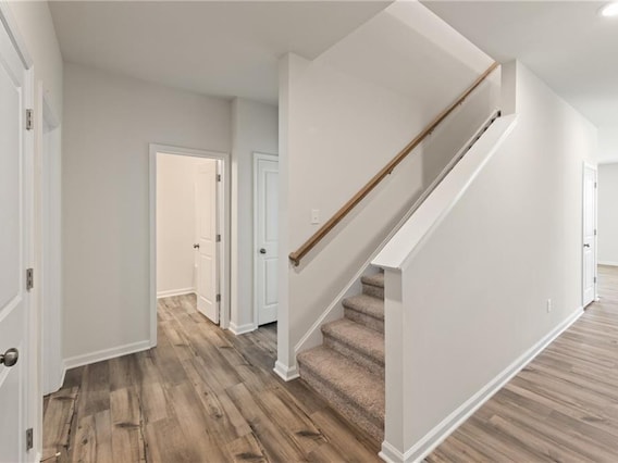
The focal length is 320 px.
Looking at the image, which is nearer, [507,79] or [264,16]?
[264,16]

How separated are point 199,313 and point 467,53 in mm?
4296

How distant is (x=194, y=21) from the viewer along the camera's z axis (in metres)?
2.17

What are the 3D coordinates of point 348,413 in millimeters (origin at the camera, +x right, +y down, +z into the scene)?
(258, 1181, 2072)

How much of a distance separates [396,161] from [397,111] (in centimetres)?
61

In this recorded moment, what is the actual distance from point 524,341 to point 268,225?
2.74 metres

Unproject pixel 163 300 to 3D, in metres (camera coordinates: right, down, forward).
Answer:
(-2.20, 1.05, 4.90)

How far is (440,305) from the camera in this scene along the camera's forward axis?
5.97ft

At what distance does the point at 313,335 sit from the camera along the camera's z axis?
2.69 m

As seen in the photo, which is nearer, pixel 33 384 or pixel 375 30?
pixel 33 384

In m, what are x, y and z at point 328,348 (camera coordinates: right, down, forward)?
(0.16, 0.97, 2.66)

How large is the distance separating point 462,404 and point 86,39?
12.0 feet

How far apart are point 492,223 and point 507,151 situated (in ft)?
2.00

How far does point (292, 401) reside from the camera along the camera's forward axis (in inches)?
88.1

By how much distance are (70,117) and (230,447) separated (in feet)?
9.25

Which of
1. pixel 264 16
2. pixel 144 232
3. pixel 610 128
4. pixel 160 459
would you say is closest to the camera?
pixel 160 459

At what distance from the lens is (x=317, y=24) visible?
2.19m

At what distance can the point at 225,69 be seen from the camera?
2.85 meters

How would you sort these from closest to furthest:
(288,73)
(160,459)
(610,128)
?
(160,459) < (288,73) < (610,128)

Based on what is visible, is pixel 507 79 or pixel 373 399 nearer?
pixel 373 399

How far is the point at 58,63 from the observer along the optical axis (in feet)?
7.96

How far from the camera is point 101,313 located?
2.90 metres

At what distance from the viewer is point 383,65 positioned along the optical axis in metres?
2.90
